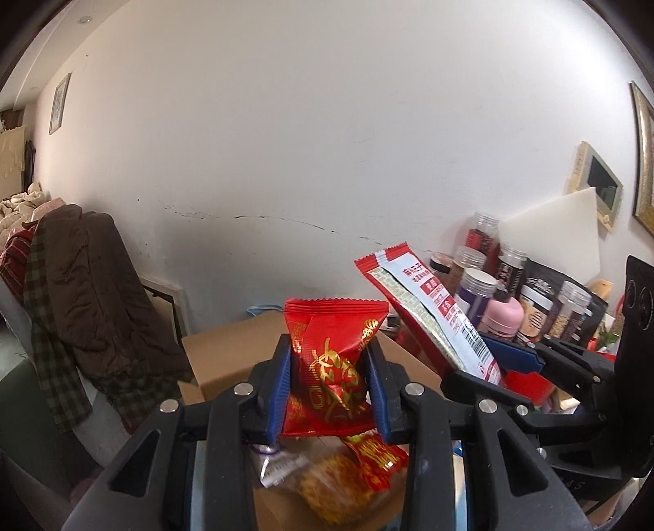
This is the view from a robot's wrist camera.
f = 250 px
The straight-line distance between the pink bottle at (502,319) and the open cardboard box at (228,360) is 48.5cm.
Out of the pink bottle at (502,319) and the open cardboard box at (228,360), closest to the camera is the open cardboard box.
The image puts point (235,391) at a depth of 7.5cm.
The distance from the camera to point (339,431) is 9.5cm.
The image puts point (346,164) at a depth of 49.0cm.
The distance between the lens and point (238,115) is 48.6cm.
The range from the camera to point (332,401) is 9.7cm.
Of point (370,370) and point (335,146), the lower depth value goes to point (370,370).
